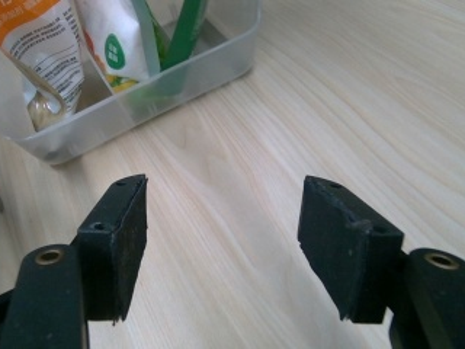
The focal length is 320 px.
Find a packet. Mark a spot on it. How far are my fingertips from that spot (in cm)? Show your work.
Where the fingertips would meet: pixel (217, 198), depth ≈ 11.2 cm
Packet: pixel (31, 28), depth ≈ 22.6 cm
Ahead = object depth - fingertip depth = 22.6 - 11.2 = 11.4 cm
Right of the fingertips ≈ -12.5 cm
Down from the fingertips ≈ -11.5 cm
Straight-line distance = √(ahead² + right² + down²) = √(11.4² + (-12.5)² + (-11.5)²) = 20.5 cm
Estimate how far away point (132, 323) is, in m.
0.202
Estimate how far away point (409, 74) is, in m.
0.258
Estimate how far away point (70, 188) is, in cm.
26.5
